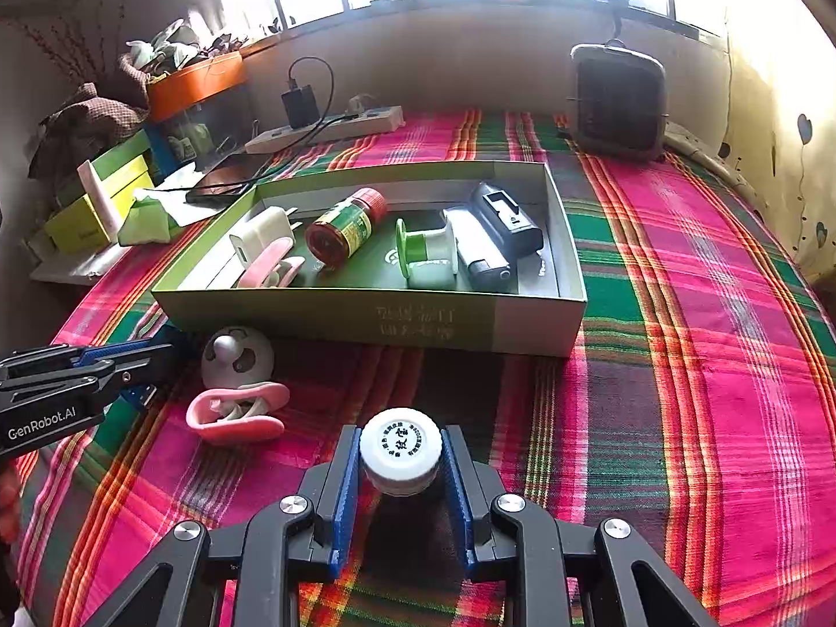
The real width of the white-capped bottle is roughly 1.0 inches.
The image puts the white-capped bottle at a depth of 4.2 inches.
